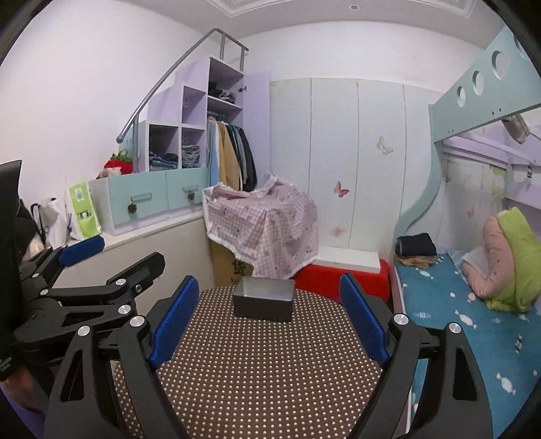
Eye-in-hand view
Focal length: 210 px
Where along the depth axis is the desk @ (267,371), counting from the camera? (Unit: m) Tell me briefly.
Answer:
I'd say 0.324 m.
Distance of the desk @ (267,371) relative to the spot at (277,263)? (Unit: m) Tell me briefly.
Answer:
0.899 m
How far are the spot at (226,113) and the spot at (209,313) from each other? (Unit: m) Tell me briefly.
Answer:
About 1.800 m, straight-line.
